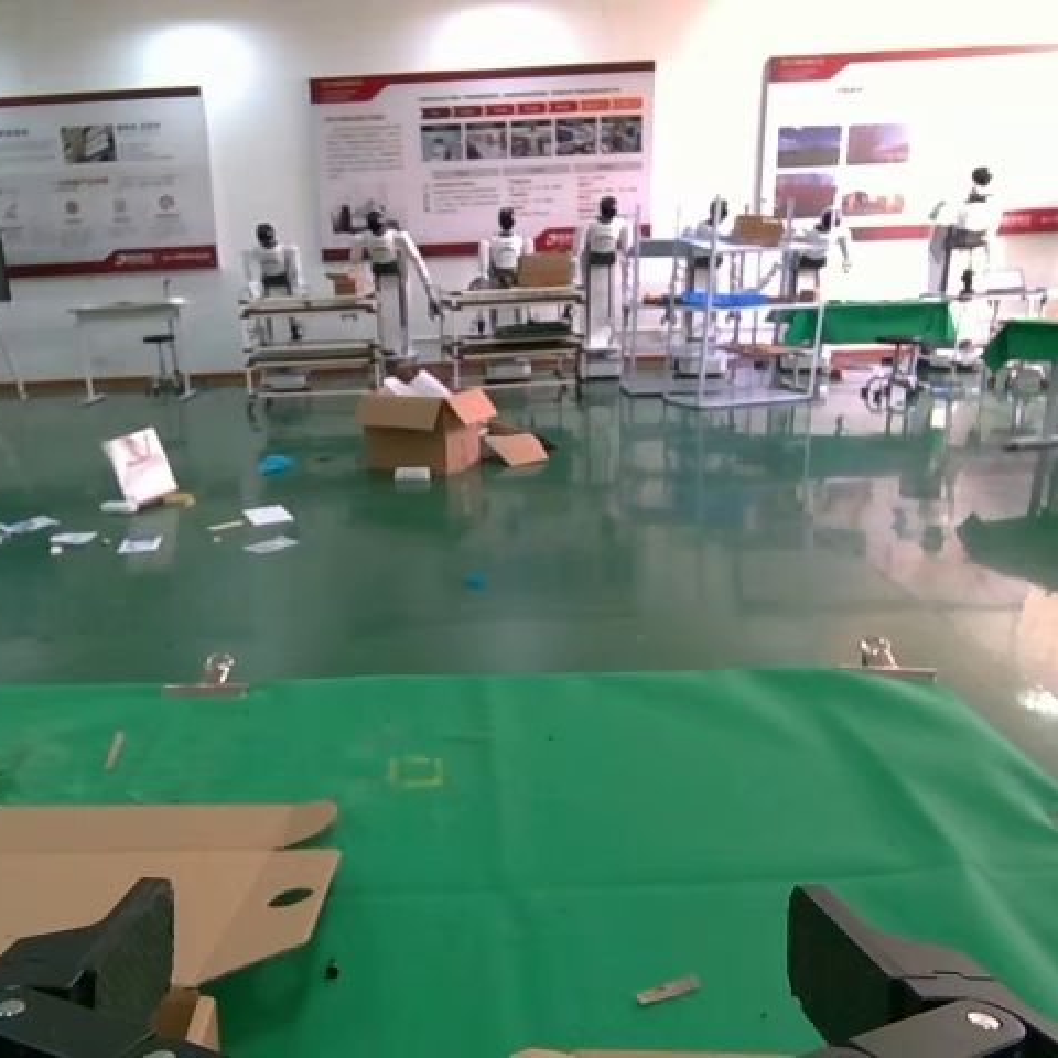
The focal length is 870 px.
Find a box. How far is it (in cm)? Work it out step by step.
Pixel: (413, 430)
Edge pixels: (367, 435), (479, 432)
Size in pixels = sqrt((479 - 367)**2 + (435 - 432)**2) = 112 px
True size ~ 56.5 cm
Distance = focal length * true size / size in pixels = 870 * 56.5 / 112 = 438.9 cm
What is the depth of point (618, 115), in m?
6.531
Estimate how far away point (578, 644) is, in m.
2.720
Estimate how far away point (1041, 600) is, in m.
3.025
